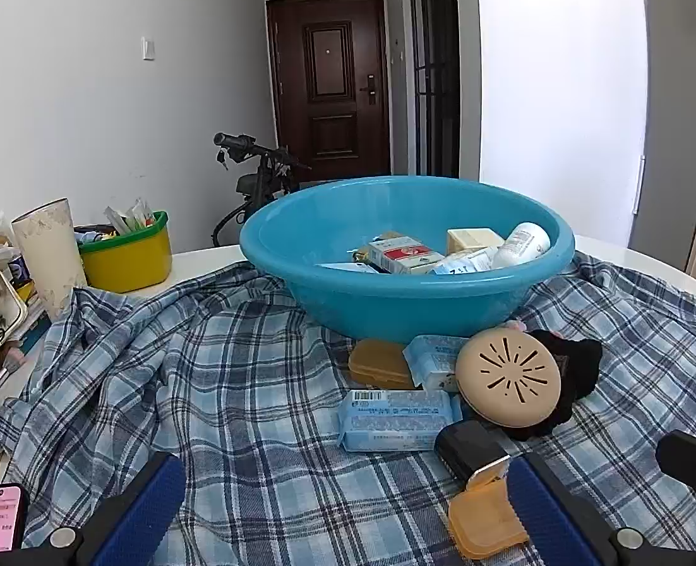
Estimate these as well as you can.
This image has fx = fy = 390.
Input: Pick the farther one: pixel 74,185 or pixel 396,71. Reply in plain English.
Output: Of pixel 74,185 and pixel 396,71, the more distant from the viewpoint is pixel 396,71.
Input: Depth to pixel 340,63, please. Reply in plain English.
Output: Pixel 340,63 is at a depth of 370.6 cm.
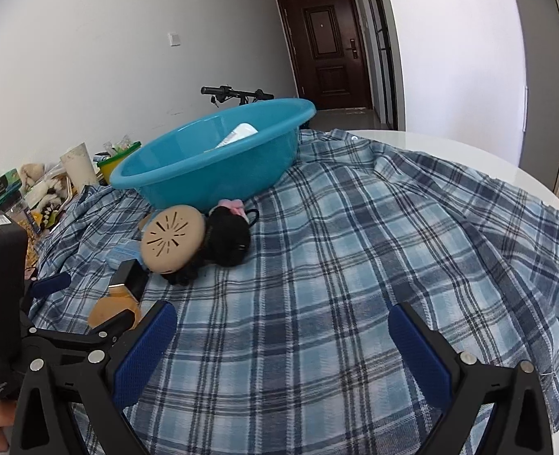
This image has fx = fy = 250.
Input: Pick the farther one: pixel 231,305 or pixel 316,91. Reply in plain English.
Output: Of pixel 231,305 and pixel 316,91, the more distant from the viewpoint is pixel 316,91.
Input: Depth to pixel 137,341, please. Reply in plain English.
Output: Pixel 137,341 is at a depth of 7.2 cm.
